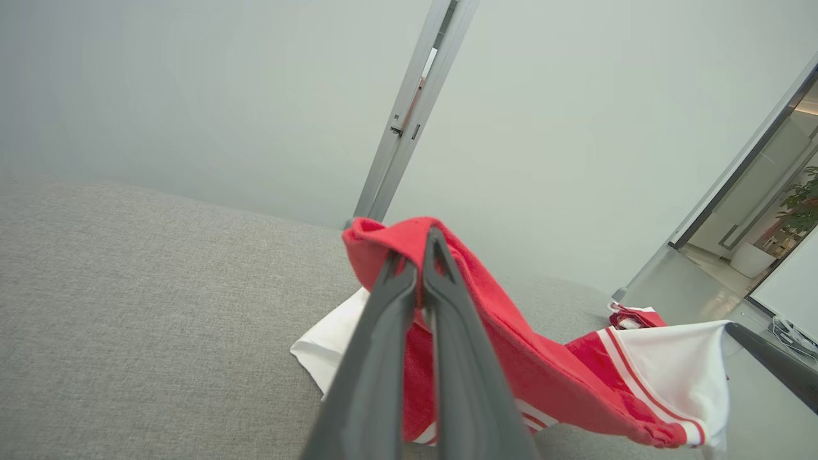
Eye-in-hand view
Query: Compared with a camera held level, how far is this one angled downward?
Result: 26°
